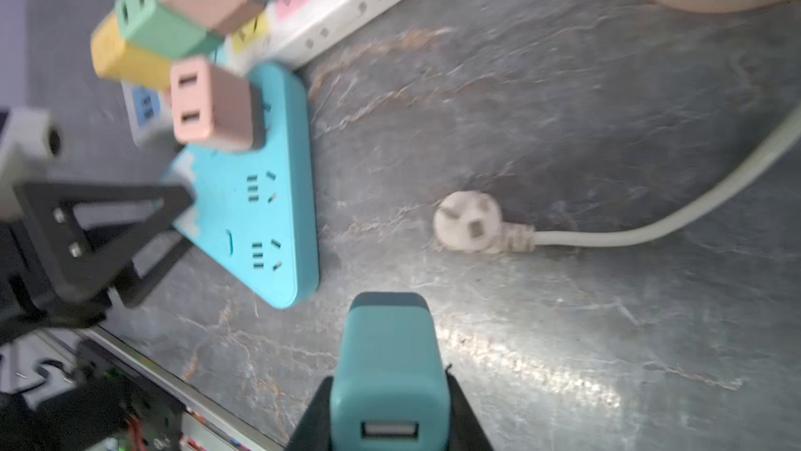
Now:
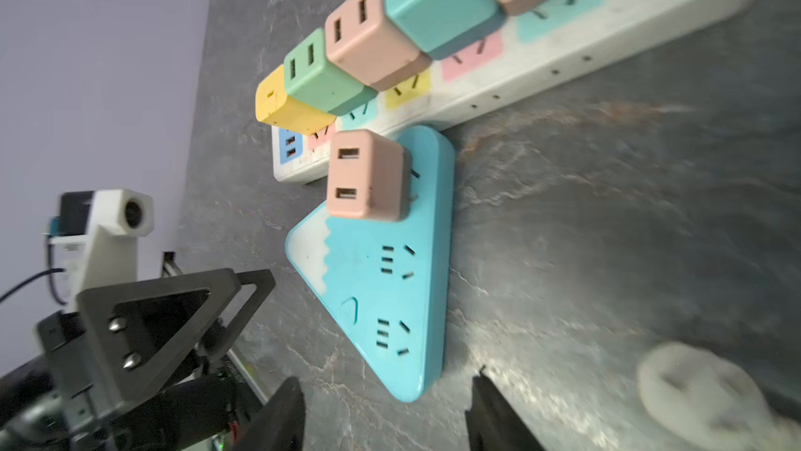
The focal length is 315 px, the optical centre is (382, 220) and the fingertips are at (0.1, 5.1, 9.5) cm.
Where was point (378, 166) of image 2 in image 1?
[218, 90]
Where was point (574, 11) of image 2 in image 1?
out of view
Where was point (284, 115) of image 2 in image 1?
[127, 66]
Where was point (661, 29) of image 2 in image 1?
out of view
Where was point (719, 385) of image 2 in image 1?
[476, 209]
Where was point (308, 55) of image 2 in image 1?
out of view
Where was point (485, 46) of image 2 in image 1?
out of view
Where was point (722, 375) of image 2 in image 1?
[478, 202]
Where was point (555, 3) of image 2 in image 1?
out of view
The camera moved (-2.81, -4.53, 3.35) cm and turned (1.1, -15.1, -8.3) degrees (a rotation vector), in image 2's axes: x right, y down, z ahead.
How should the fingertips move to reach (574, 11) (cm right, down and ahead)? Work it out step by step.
In image 1: out of view, so can't triangulate
Depth ≈ 13.3 cm
Right of the camera ≈ 8.1 cm
Down from the camera ≈ -8.2 cm
Offset = (right, down, depth) - fingertips = (8.1, -8.2, 13.3) - (0.1, 5.1, 9.5) = (8.0, -13.3, 3.8) cm
Between the fingers? no
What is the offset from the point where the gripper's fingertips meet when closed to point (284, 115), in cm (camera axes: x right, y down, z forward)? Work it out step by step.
In image 1: (127, 66)
Lens distortion: small
Corrected for the turn = (127, 66) rotated by (-1.1, 15.1, 8.3) degrees = (263, 70)
Parallax in y = 70 - 115 = -45 px
Pixels from centre = 70 - 220 = -150 px
Depth = (focal length × move down - pixels from centre × move ahead) / parallax = (315 × (-4.53) - (-150) × 3.35) / (-45) = (-1426.95 - (-502.5)) / (-45) = -924.45 / (-45) = 20.5 cm
Right of the camera ≈ -6.4 cm
Down from the camera ≈ -6.4 cm
Offset = (right, down, depth) - fingertips = (-6.4, -6.4, 20.5) - (0.1, 5.1, 9.5) = (-6.5, -11.5, 11.0) cm
Between the fingers? no
